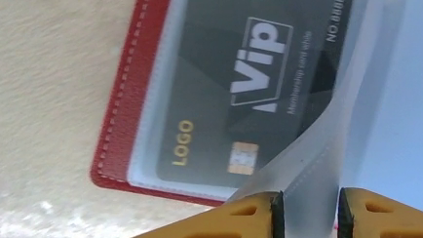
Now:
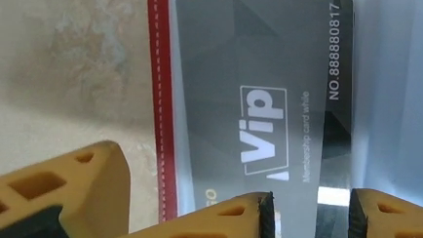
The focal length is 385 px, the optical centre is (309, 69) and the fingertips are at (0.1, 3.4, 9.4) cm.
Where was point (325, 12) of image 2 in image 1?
out of view
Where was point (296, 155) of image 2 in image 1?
[287, 88]
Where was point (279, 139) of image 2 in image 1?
[275, 72]
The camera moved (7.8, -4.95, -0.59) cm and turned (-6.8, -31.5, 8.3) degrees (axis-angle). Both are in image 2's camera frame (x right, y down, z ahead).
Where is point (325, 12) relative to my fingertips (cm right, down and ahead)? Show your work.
Match in image 1: out of view, so can't triangulate
Estimated depth ≈ 10.3 cm
Right of the camera = (x − centre x) × depth / focal length = (325 − 309) × 10.3 / 385 = 0.4 cm
Down from the camera = (y − centre y) × depth / focal length = (12 − 69) × 10.3 / 385 = -1.5 cm
From the fingertips = (right, down, depth) − fingertips = (0.4, -1.5, 10.3) − (0.1, 3.4, 9.4) = (0.3, -4.9, 0.9) cm
Between the fingers? no
